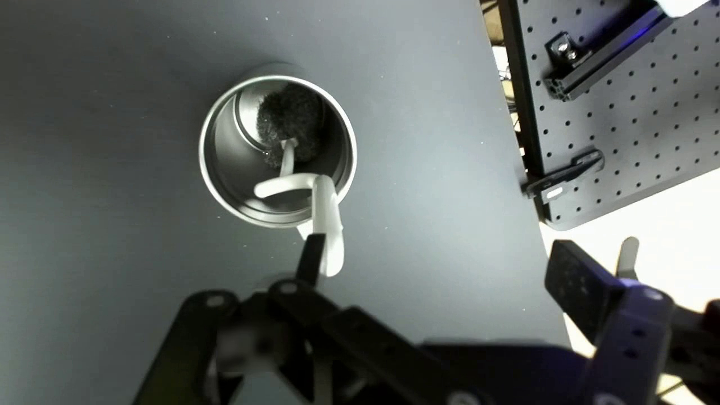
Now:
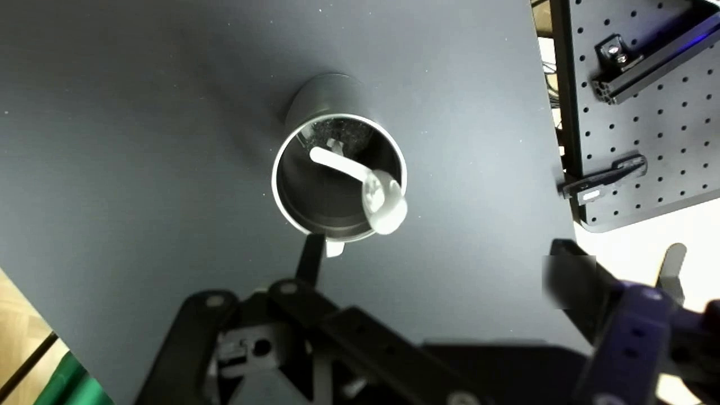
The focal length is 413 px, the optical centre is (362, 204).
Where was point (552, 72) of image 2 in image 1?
[505, 78]
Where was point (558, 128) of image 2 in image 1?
[517, 131]
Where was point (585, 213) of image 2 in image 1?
[549, 212]
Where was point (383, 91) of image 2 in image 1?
[338, 99]
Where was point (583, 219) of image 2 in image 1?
[548, 218]
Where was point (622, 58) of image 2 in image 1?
[572, 55]
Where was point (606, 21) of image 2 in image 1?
[553, 19]
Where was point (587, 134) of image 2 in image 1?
[545, 132]
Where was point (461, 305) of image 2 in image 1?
[435, 316]
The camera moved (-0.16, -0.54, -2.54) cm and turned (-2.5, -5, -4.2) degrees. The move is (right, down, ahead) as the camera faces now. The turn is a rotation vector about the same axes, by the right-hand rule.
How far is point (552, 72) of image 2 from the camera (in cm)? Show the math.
In image 1: (505, 78)
Lens distortion: small
Without the rotation = (505, 78) rotated by (2.5, 5, 4.2) degrees = (559, 66)
Shift in x = 559 - 552 = 7 px, too small to triangulate
Estimated depth: about 53.3 cm
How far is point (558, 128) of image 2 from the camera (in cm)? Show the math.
In image 1: (517, 131)
Lens distortion: small
Without the rotation = (517, 131) rotated by (2.5, 5, 4.2) degrees = (567, 123)
Shift in x = 567 - 558 = 9 px, too small to triangulate
Estimated depth: about 53.8 cm
